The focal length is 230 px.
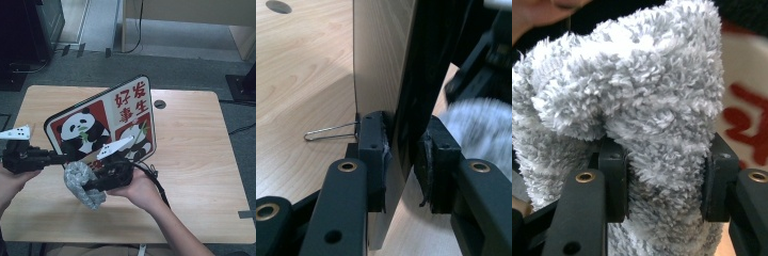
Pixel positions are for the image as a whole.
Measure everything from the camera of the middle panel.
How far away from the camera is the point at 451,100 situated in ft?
0.626

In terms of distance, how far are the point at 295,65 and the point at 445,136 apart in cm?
34.3

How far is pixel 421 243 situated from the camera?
0.269m

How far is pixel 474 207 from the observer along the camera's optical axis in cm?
6.4

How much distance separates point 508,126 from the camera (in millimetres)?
133

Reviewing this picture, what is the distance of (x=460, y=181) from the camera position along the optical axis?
0.074 m

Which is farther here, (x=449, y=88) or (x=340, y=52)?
(x=340, y=52)

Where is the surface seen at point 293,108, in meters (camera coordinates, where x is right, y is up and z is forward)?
(-0.126, 0.027, 0.314)

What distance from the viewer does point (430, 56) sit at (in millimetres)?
71

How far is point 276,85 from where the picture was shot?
32.8cm

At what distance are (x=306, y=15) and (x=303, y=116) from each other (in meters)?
0.282

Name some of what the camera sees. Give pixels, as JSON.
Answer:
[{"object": "board", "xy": [379, 64]}]

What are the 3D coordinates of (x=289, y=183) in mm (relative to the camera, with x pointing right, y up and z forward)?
(-103, -60, 249)

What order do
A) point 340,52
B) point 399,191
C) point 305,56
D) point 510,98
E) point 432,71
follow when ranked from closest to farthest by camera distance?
point 432,71
point 399,191
point 510,98
point 305,56
point 340,52

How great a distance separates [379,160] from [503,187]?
38 millimetres

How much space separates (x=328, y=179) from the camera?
68 millimetres

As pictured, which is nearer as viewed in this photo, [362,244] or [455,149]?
[362,244]

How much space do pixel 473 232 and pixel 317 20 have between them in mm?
514
